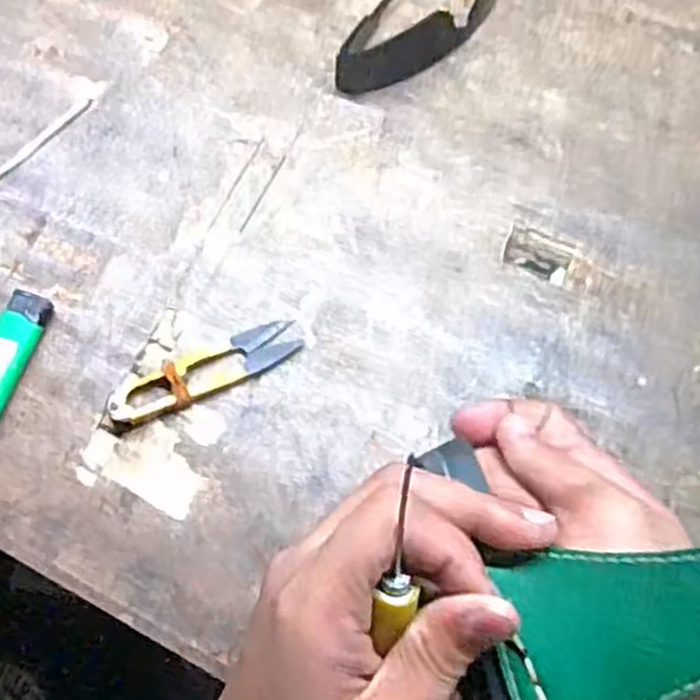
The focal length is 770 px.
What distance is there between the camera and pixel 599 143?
17.93 inches

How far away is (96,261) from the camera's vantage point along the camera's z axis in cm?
40.0

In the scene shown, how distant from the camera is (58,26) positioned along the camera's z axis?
0.46m

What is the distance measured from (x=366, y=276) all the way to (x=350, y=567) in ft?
0.67

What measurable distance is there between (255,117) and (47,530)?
10.07 inches

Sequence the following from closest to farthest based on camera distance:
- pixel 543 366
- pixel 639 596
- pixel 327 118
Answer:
1. pixel 639 596
2. pixel 543 366
3. pixel 327 118

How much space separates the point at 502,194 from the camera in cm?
43.9

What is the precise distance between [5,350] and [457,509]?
238 mm

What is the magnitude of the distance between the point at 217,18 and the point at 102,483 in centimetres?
29.4

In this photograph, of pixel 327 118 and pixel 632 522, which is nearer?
pixel 632 522

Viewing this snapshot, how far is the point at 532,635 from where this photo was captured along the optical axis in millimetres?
252

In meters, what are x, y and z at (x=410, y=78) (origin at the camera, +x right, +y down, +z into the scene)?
(0.031, -0.158, 0.461)

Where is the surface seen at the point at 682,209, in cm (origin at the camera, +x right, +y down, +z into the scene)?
(16.9, -7.5, 44.4)

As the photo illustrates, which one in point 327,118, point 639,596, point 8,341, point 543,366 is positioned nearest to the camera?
point 639,596

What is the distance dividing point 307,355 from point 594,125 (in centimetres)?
21.1

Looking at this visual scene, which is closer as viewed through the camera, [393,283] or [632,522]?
[632,522]

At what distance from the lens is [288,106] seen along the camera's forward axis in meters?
0.45

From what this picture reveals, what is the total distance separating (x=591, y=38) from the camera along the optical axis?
48.4 cm

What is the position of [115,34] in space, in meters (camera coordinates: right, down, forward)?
(-0.146, -0.195, 0.457)

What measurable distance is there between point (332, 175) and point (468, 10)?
0.404 feet

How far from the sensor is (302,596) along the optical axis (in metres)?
0.24

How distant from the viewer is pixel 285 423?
37.8cm

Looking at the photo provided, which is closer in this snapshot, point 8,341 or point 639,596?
point 639,596
